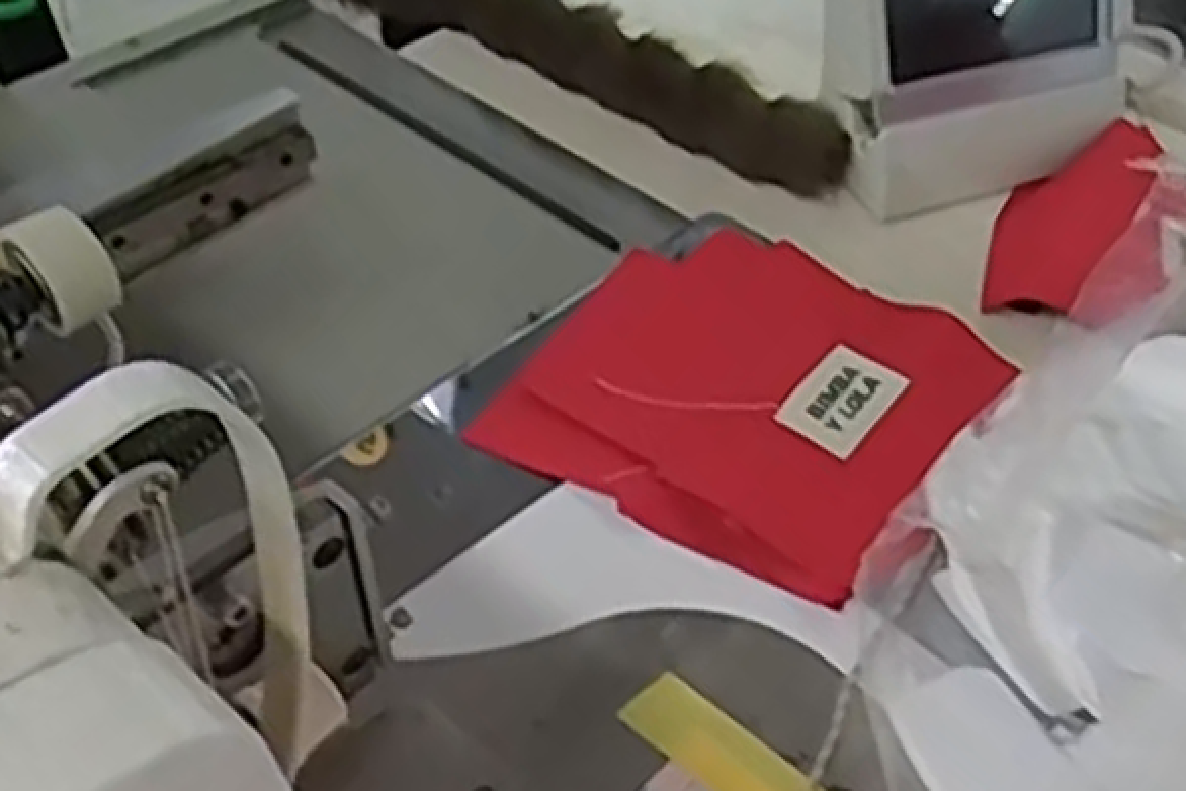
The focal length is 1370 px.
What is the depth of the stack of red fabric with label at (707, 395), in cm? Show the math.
Edge pixels: (465, 436), (1014, 368)
Physical size ~ 22.8 cm
Size in the image = sqrt((1014 - 465)**2 + (436 - 368)**2) = 553 px
Depth = focal length * physical size / size in the image = 1370 * 22.8 / 553 = 56.5 cm
